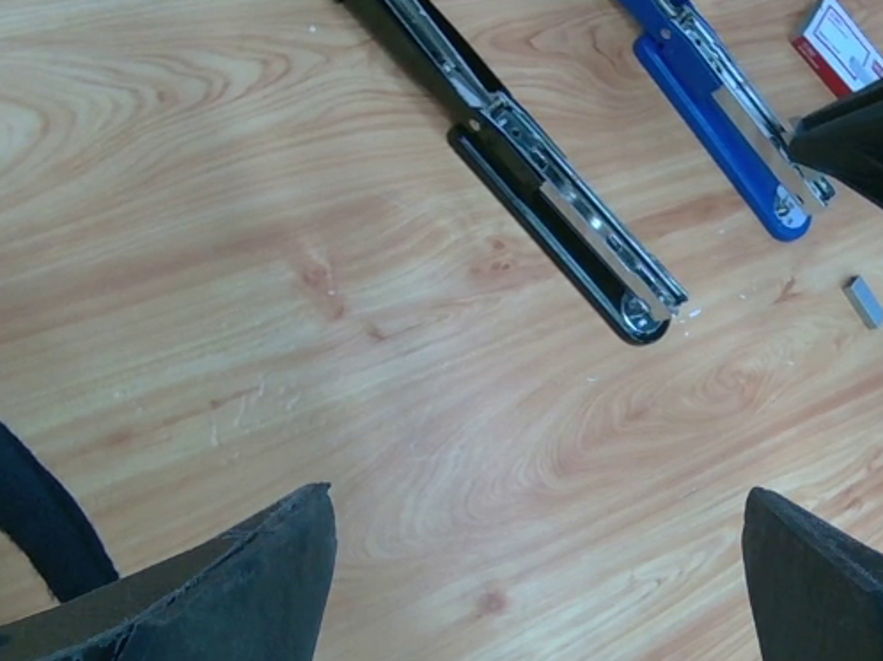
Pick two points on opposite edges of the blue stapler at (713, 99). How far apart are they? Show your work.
Actual size ≈ 3.7 cm
Endpoints: (687, 120), (743, 77)
Apparent size = √((743 − 687)² + (120 − 77)²) = 71 px
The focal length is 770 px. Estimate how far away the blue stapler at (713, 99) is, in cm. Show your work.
Depth = focal length × actual size ÷ apparent size = 770 × 3.7 ÷ 71 = 40.1 cm
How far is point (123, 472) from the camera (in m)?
0.305
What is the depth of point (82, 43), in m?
0.302
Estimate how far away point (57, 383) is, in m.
0.295
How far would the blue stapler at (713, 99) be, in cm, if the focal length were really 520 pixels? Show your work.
Depth = focal length × actual size ÷ apparent size = 520 × 3.7 ÷ 71 = 27.1 cm
